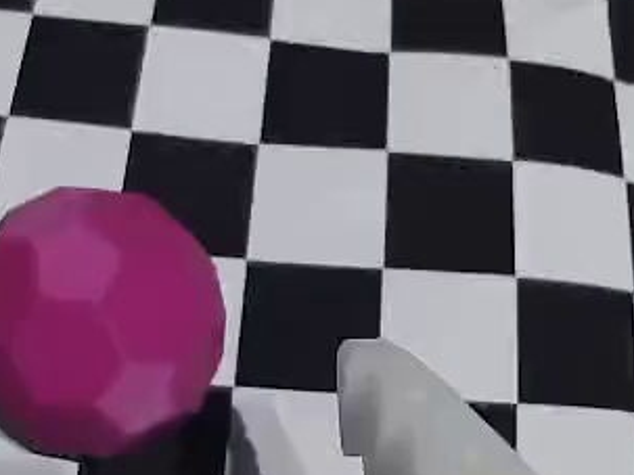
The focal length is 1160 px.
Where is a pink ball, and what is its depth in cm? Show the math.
Position in the image: (91, 291)
Edge pixels: (95, 191), (95, 455)
Apparent size = 455 − 191 = 264 px
Physical size ≈ 3.3 cm
Distance = focal length × physical size ÷ apparent size = 1160 × 3.3 ÷ 264 = 14.5 cm
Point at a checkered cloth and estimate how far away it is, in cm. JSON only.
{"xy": [467, 80], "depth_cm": 18.6}
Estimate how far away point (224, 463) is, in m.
0.153
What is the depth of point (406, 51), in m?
0.189
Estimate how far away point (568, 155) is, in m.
0.179
